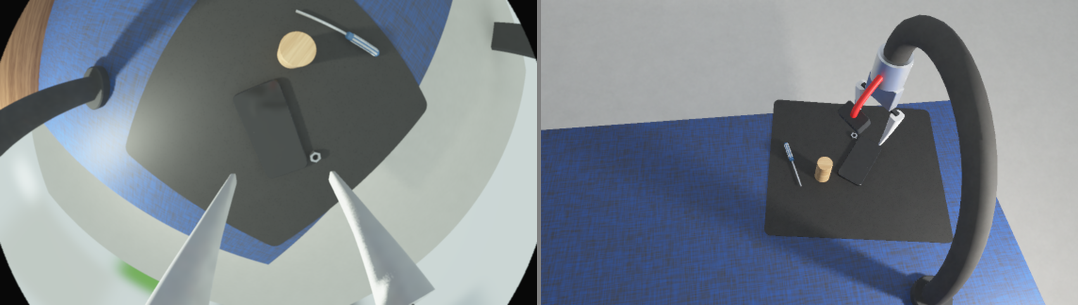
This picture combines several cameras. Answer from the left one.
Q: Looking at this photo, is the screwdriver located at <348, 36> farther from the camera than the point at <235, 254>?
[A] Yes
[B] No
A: [B]
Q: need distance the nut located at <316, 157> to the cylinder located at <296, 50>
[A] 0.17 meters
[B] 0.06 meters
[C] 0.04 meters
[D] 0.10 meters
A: [A]
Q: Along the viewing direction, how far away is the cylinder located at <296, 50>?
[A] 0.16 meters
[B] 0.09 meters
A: [A]
